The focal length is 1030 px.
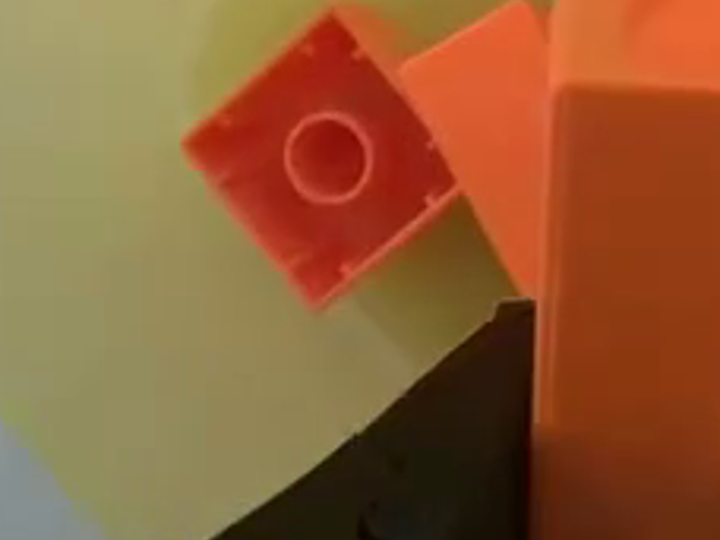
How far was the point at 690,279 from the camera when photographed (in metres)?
0.073

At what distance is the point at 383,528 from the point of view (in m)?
0.064

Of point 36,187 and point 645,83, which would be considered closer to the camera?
point 645,83

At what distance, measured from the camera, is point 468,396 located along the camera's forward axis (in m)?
0.083

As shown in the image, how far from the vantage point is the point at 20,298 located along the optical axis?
199 millimetres

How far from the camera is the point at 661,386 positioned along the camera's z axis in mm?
77

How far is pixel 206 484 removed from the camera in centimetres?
19.3

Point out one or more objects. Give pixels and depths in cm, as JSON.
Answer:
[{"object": "orange block", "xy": [674, 222], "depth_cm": 7.1}]

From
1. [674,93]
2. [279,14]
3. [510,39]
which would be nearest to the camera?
[674,93]

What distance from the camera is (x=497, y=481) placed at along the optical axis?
0.072 meters

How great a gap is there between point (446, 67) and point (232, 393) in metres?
0.080

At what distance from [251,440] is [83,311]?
0.124 ft

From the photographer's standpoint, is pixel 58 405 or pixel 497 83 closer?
pixel 497 83

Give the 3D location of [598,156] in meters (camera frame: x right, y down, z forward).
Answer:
(0.017, -0.008, 0.071)

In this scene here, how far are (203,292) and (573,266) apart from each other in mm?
119

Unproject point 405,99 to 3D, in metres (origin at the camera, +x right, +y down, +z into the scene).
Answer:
(0.006, -0.023, 0.136)

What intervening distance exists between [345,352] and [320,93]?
5.4cm

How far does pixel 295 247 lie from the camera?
150 mm
